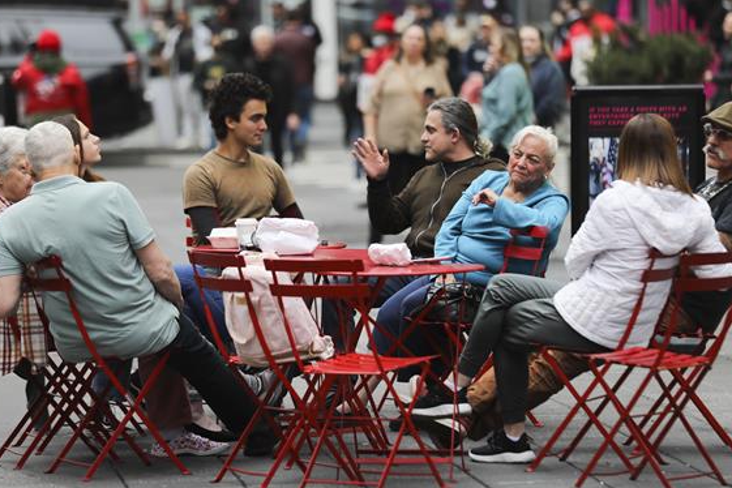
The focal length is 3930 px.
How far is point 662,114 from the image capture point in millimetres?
21638

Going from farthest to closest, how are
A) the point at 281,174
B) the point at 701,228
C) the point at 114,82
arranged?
the point at 114,82
the point at 281,174
the point at 701,228

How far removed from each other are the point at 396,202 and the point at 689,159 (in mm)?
4314

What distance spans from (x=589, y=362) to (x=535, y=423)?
7.16ft

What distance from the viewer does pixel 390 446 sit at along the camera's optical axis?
50.5 feet

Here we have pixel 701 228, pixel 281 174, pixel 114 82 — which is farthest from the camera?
pixel 114 82

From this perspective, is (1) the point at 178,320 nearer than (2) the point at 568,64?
Yes

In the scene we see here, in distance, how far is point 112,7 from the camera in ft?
196

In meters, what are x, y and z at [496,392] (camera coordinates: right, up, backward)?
(0.51, -0.58, -15.45)

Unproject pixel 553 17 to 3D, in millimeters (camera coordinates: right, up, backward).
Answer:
(2864, 3450, -59965)

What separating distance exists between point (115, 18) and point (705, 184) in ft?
111

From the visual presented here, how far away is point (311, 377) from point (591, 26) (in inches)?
1324

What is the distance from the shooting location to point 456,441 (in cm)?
1555

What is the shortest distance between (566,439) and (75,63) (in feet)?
105

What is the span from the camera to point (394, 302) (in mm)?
16343

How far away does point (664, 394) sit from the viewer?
48.1 feet

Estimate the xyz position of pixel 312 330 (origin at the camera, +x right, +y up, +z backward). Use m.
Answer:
(-0.20, -0.32, -14.52)

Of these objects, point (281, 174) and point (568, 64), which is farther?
point (568, 64)

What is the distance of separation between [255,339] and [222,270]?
3.69 ft

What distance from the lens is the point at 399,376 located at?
55.8 ft

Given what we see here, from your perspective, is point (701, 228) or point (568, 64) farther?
point (568, 64)

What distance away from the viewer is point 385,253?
14.7 meters

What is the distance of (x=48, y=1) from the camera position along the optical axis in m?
59.2
